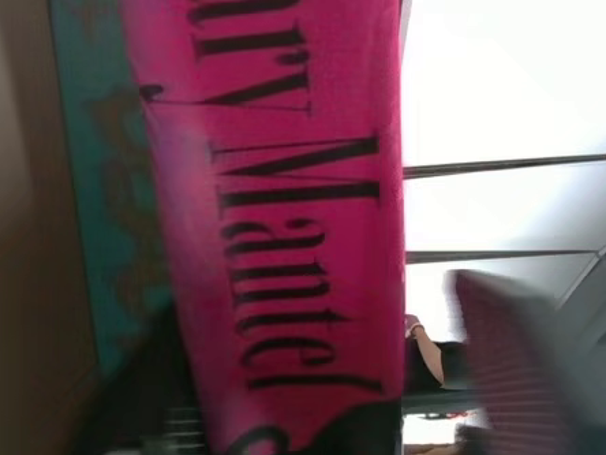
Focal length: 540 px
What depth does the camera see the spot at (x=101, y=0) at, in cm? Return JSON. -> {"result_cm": 10.1}
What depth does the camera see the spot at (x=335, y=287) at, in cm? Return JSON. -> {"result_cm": 6.7}
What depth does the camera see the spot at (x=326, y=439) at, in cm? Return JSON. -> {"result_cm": 7.2}
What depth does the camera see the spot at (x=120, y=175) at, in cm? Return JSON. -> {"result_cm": 10.6}
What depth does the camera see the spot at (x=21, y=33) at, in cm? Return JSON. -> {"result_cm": 9.2}
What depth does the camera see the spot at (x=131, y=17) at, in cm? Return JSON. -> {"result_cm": 6.4}
